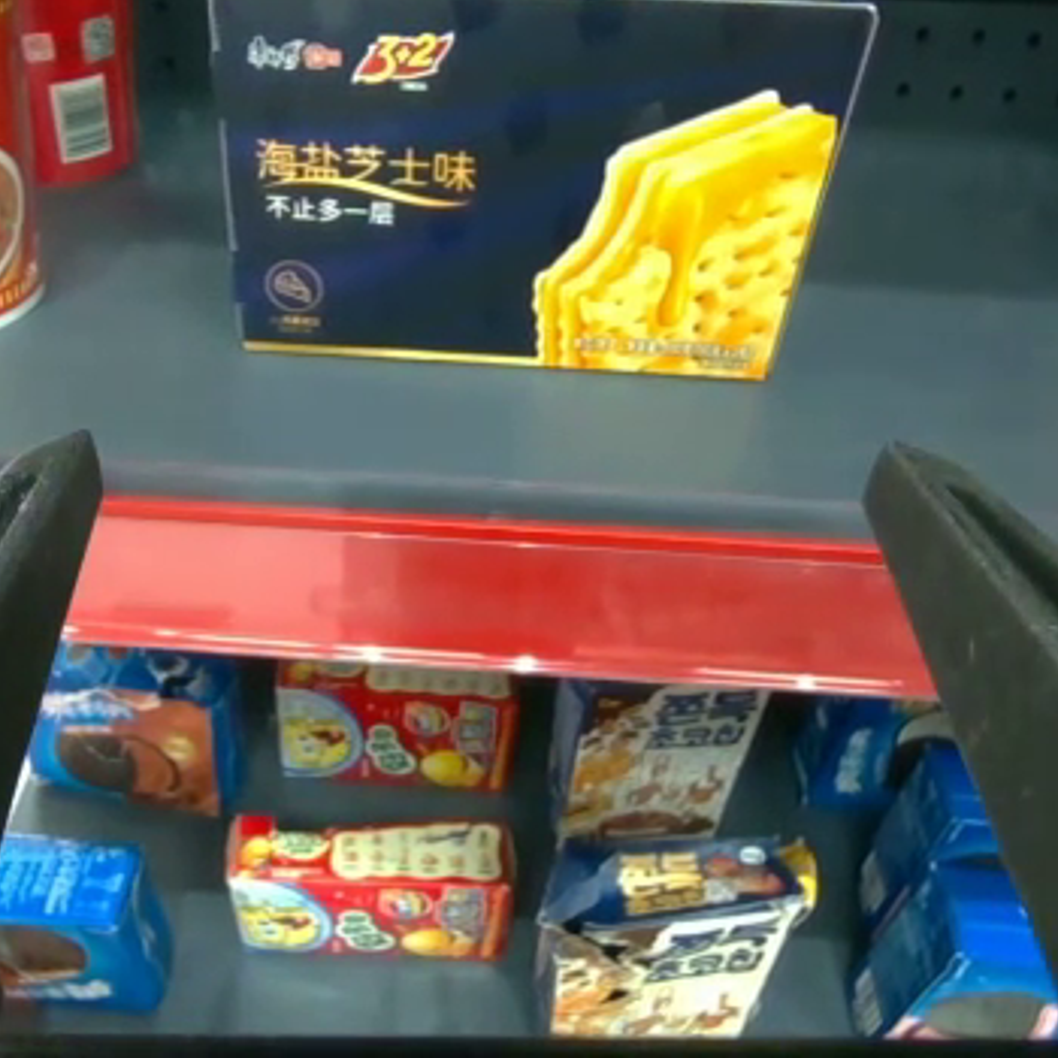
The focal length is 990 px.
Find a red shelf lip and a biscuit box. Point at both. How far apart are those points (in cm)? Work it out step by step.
Red shelf lip: at (267, 578), depth: about 24.4 cm
Biscuit box: at (530, 140), depth: about 24.2 cm
Difference in the image plane: about 12.5 cm
Depth difference = 24.4 - 24.2 = 0.2 cm
Straight-line distance = sqrt(difference in the image plane^2 + depth difference^2) = sqrt(12.5^2 + 0.2^2) = 12.5 cm
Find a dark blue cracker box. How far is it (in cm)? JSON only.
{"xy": [74, 935], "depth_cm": 47.7}
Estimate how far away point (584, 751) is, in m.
0.54
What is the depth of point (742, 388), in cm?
27.4
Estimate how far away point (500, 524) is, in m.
0.23
